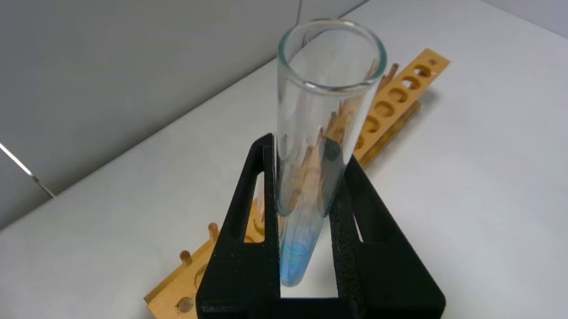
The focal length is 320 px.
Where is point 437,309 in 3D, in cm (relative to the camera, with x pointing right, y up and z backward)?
(3.1, -3.1, -6.6)

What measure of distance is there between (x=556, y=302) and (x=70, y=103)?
20.39 inches

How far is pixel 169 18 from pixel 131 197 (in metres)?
0.196

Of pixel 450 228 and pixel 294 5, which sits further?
pixel 294 5

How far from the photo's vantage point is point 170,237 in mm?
326

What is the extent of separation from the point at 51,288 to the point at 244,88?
32.8 cm

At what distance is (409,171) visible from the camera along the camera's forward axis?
40.7cm

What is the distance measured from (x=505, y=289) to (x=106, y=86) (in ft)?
1.493

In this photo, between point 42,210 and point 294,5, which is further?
point 294,5

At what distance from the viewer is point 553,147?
452mm

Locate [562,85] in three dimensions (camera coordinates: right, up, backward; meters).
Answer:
(0.457, 0.122, -0.535)

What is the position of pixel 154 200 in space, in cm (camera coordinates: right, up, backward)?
(-14.5, -4.6, -34.8)

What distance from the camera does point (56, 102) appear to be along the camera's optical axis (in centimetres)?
27.9

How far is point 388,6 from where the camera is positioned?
63.3cm

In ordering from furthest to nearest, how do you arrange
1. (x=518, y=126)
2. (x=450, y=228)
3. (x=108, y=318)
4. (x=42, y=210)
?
(x=518, y=126), (x=450, y=228), (x=42, y=210), (x=108, y=318)

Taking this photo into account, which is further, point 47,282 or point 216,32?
point 216,32

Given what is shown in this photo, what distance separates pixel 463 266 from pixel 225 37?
37.8 cm

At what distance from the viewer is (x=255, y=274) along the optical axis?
7.3 centimetres

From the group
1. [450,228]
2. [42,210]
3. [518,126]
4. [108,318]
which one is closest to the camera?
[108,318]

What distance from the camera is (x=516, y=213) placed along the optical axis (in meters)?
0.386

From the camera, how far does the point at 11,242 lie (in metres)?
0.302

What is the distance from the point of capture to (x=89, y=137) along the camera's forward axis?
328mm

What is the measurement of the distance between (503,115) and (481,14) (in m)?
0.290
